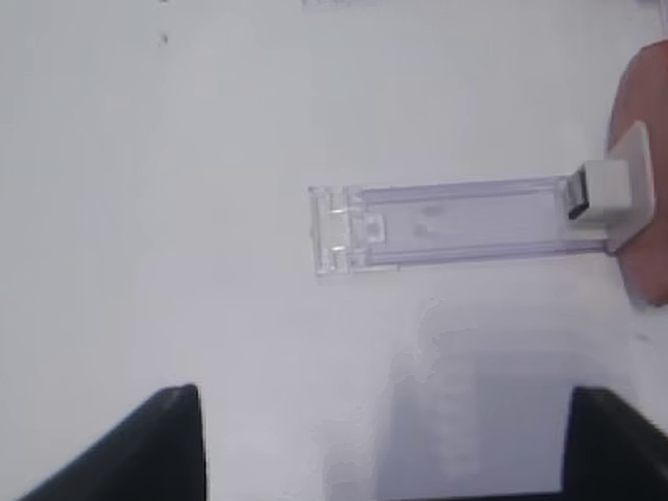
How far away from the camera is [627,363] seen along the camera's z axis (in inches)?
12.30

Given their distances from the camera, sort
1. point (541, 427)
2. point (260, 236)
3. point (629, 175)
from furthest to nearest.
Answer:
1. point (260, 236)
2. point (541, 427)
3. point (629, 175)

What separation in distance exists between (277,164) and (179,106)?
0.169 ft

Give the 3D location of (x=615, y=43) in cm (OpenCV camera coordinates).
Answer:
(12.6, -9.3, 33.9)

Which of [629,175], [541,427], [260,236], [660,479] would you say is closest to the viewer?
[660,479]

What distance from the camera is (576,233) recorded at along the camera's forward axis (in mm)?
319

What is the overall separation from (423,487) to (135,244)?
15.7 centimetres

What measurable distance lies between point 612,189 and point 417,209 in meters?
0.083

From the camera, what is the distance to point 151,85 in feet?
1.143

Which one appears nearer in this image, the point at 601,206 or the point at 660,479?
the point at 660,479

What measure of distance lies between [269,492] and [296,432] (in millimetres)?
25

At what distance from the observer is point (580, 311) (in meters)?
0.317

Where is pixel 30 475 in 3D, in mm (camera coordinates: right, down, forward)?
(-122, 90, 322)

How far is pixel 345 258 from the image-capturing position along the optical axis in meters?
0.327

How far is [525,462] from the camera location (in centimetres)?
30.7

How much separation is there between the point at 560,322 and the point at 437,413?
64 mm

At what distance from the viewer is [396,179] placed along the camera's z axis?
33.3cm

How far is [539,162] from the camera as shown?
33.1 cm

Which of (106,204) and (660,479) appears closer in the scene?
(660,479)

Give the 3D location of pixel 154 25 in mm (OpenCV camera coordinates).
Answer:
(-81, -102, 354)

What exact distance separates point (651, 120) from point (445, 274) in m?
0.103

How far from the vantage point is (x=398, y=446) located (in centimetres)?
31.1

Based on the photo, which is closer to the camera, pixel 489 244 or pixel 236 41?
pixel 489 244
